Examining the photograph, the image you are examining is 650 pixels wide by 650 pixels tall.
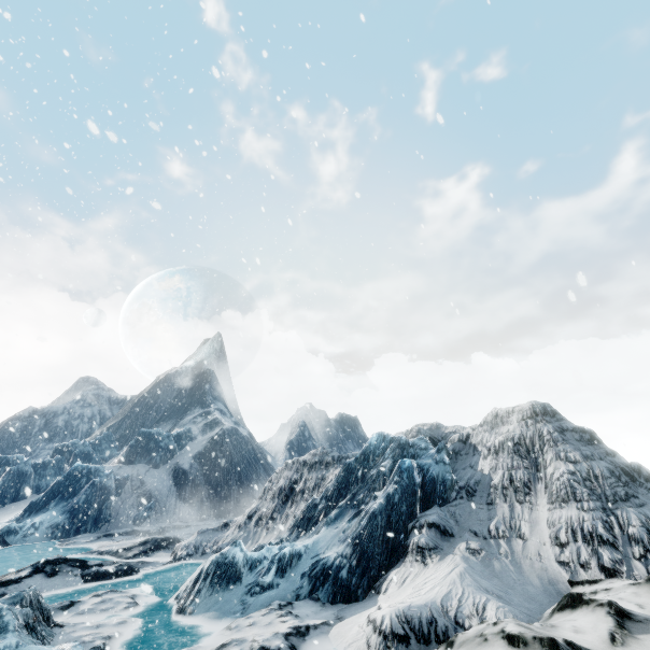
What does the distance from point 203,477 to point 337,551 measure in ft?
107

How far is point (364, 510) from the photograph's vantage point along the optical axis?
12641 millimetres

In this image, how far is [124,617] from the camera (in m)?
9.61

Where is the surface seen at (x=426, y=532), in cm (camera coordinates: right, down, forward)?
(307, 632, 1043)

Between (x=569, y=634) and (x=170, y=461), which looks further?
(x=170, y=461)

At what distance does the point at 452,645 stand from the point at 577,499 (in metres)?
6.23

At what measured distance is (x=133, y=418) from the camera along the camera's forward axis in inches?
2194

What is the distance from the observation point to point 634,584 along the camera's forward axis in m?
6.52

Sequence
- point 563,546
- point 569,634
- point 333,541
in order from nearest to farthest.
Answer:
point 569,634, point 563,546, point 333,541

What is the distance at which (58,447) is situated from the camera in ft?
154

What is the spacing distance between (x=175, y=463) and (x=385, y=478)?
113ft

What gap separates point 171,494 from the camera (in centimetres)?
3561

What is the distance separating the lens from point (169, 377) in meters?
63.6

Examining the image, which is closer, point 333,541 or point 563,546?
point 563,546

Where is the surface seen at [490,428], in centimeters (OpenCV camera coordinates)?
(682, 438, 1424)

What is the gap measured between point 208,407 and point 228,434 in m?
12.9

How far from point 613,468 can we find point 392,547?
6856mm

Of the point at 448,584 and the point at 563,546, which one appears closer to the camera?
the point at 448,584

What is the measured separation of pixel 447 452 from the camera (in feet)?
47.3

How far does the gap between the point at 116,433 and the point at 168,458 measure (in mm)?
18599

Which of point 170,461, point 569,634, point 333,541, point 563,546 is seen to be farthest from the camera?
point 170,461

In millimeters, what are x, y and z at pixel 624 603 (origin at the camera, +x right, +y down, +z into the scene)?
(5151, 4820, 5941)

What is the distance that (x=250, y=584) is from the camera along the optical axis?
10126 mm
